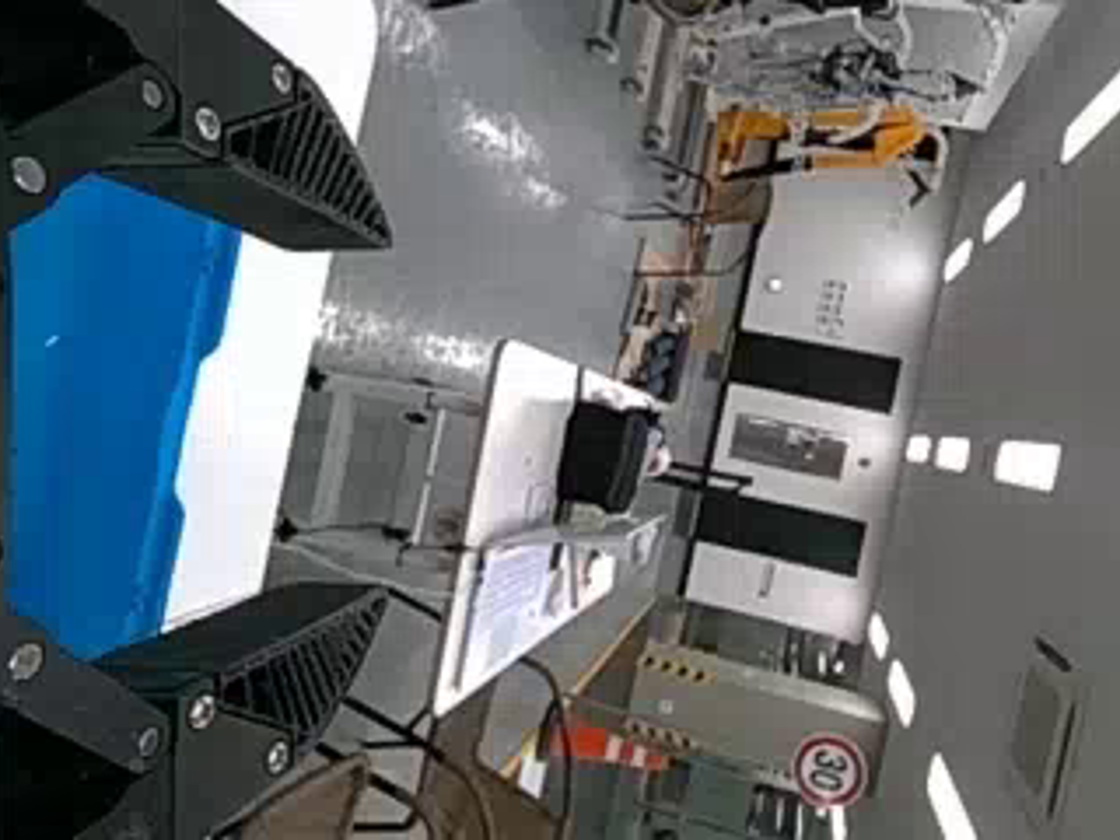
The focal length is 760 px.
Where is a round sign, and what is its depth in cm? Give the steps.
Location: (831, 764)
Opposite edges: (796, 771), (866, 771)
Span in the image = 866 - 796 = 70 px
True span ≈ 44.8 cm
Distance from the camera = focal length · true span / span in the image = 760 · 44.8 / 70 = 486.4 cm
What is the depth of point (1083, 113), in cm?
526.6
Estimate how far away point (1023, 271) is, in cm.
594.0
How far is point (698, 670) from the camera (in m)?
7.73
